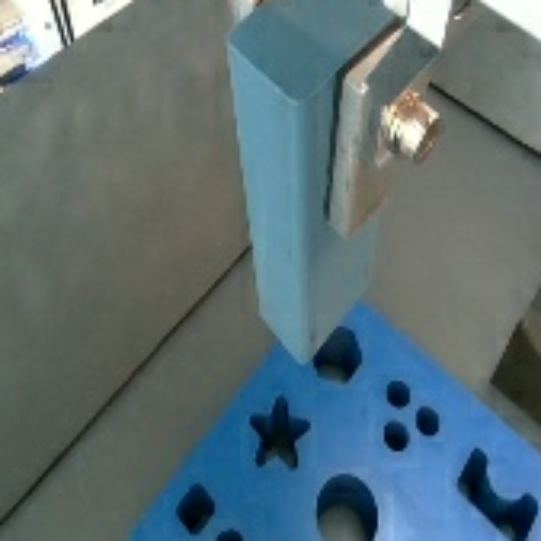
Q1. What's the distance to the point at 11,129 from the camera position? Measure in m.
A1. Roughly 0.385 meters from the viewpoint.

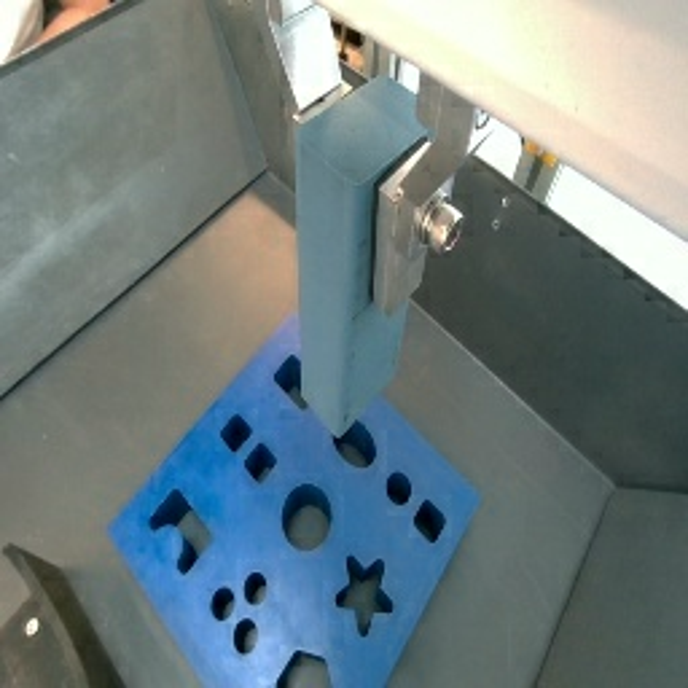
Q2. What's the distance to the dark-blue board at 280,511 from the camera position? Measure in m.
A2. Roughly 0.356 meters from the viewpoint.

